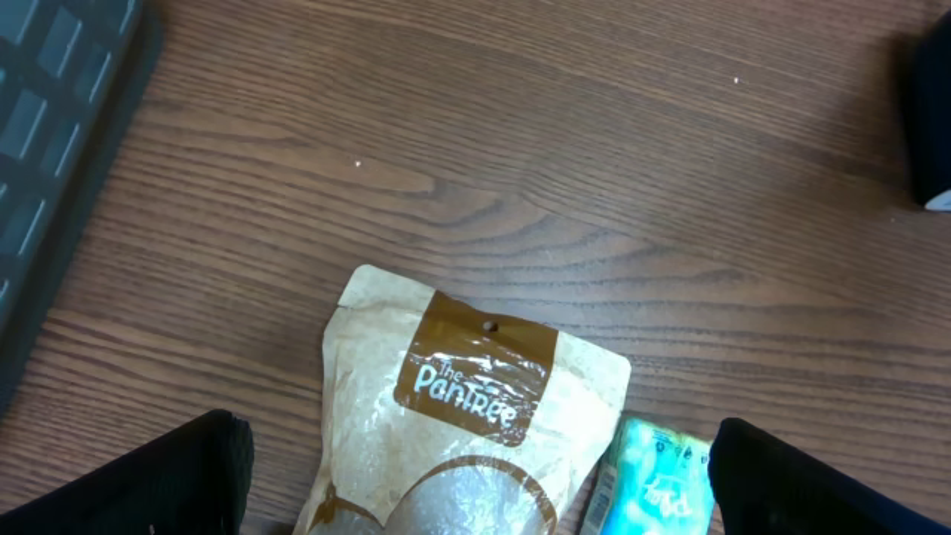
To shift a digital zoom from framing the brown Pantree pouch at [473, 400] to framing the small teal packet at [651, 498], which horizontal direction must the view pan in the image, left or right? right
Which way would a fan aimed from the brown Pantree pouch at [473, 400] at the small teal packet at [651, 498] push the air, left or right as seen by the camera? right
